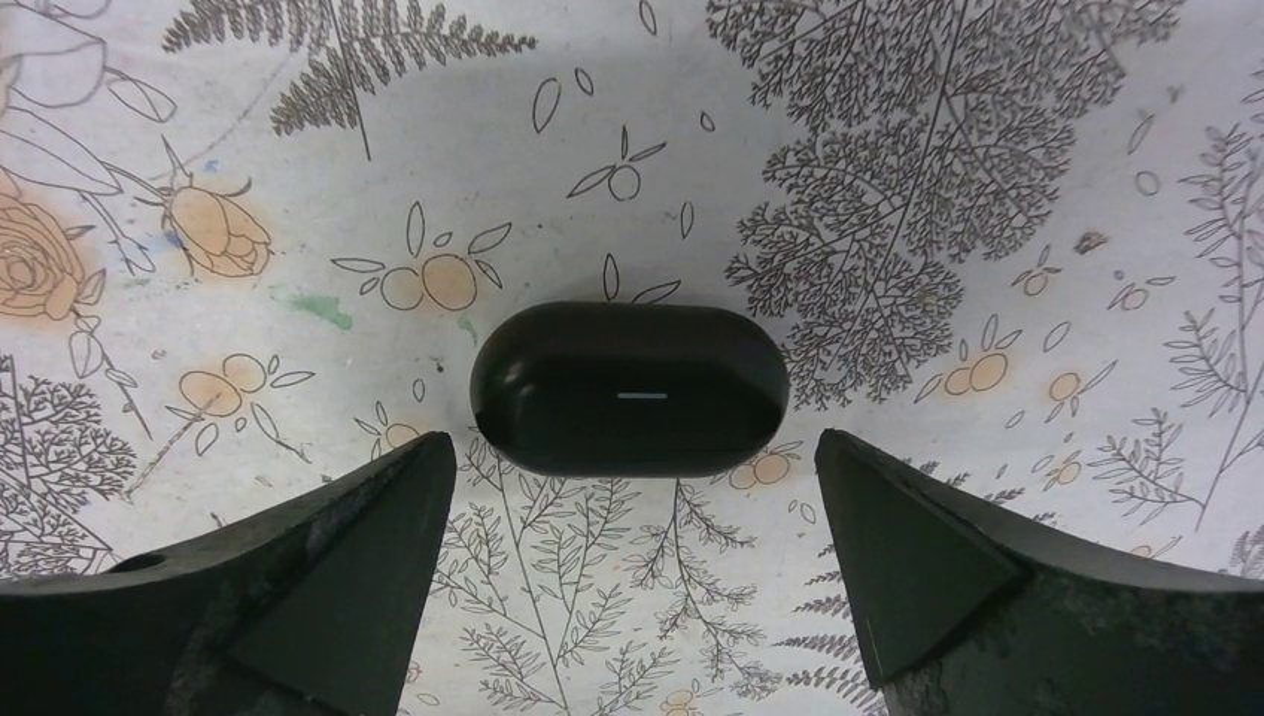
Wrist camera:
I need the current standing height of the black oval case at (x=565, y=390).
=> 22 millimetres.
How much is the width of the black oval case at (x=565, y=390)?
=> 36 millimetres.
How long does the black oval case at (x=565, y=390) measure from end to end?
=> 66 millimetres.
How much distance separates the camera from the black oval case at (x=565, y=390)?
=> 128 millimetres.
